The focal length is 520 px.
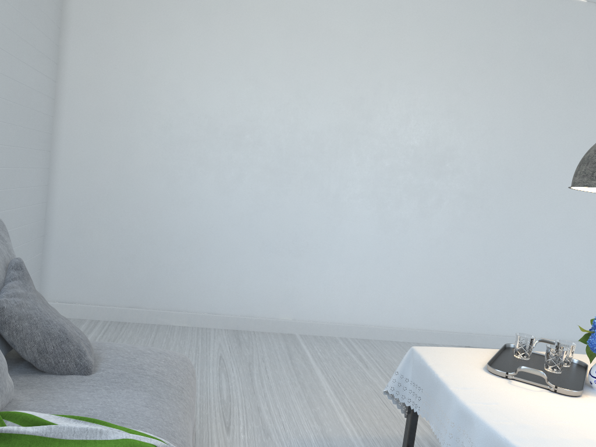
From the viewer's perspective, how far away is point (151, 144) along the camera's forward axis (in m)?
4.61

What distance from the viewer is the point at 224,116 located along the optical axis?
185 inches

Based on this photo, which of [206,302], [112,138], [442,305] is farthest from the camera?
[442,305]

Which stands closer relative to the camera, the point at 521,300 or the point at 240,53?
the point at 240,53

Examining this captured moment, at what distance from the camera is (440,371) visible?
2.30 metres

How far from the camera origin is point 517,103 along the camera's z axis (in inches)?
204

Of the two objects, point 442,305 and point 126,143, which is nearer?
point 126,143

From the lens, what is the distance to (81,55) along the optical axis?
4423 millimetres

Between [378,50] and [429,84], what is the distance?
1.99 feet

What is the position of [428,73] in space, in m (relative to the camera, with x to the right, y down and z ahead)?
(1.26, -1.54, 4.99)

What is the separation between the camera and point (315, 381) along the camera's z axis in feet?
12.7

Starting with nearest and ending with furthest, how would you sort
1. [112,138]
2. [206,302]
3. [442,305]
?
[112,138] → [206,302] → [442,305]

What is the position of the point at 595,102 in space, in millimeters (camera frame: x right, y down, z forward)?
(3080, -1346, 5339)

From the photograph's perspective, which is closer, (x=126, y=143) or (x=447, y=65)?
(x=126, y=143)

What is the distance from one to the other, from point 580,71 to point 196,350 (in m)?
4.66

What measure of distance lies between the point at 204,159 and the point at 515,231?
3.24 m

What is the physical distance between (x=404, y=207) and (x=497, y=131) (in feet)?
4.01

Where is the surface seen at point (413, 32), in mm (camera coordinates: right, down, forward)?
(1100, -1904, 4913)

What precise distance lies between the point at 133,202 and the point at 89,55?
1308mm

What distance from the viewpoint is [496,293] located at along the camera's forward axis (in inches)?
212

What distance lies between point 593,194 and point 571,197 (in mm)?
270

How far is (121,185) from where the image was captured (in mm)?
4604

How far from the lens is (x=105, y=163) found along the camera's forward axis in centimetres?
456
